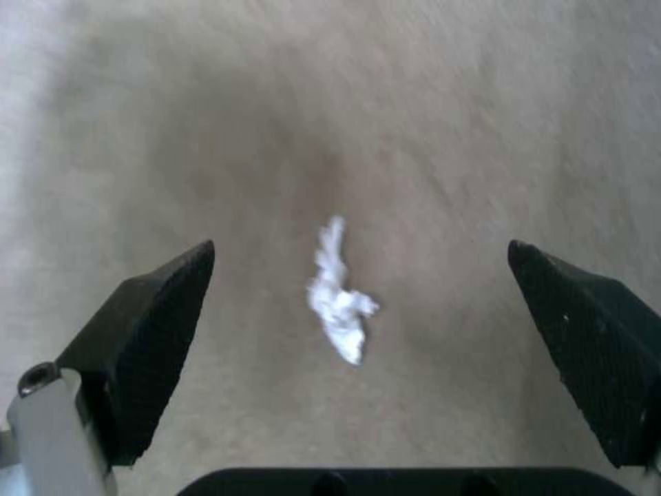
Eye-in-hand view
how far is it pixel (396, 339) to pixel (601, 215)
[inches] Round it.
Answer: About 8 in apart.
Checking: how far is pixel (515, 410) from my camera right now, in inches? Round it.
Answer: Depth: 11 in.
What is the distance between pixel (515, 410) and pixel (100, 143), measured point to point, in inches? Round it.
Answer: Around 17 in, point to point.
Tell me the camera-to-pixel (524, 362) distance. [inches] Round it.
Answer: Estimated at 11 in.
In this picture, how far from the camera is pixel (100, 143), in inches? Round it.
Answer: 13 in from the camera.
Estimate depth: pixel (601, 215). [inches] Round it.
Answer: Around 12 in.
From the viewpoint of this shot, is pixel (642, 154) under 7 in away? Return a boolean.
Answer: false
